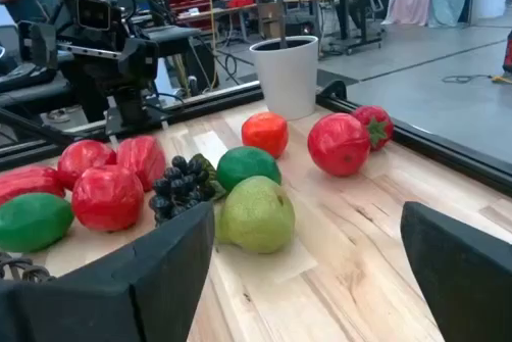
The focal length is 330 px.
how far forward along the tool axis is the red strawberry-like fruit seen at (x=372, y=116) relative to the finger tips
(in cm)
36.3 cm
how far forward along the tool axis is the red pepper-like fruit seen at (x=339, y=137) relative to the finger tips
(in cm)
30.2 cm
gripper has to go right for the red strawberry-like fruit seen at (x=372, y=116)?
yes
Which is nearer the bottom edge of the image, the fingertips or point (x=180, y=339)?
point (x=180, y=339)
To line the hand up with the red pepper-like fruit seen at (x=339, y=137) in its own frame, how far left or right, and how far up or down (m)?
right by 0.064 m and down by 0.061 m
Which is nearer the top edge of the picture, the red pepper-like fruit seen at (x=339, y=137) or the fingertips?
the red pepper-like fruit seen at (x=339, y=137)
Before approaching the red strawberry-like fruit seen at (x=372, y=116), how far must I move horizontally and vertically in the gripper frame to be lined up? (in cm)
right by 12.1 cm and down by 4.9 cm
